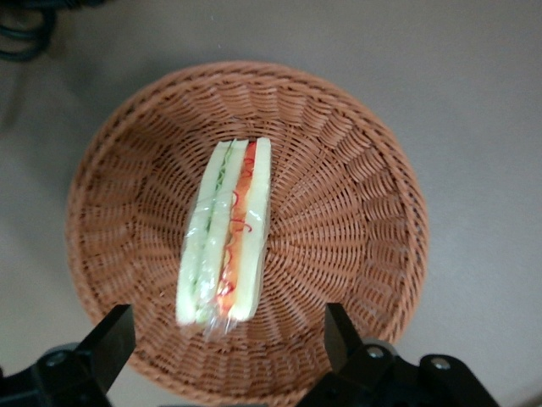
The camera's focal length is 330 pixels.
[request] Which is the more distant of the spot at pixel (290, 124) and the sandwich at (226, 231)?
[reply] the spot at pixel (290, 124)
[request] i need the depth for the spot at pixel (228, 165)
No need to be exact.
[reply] roughly 254 millimetres
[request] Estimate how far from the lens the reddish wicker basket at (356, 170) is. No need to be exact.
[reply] roughly 279 millimetres
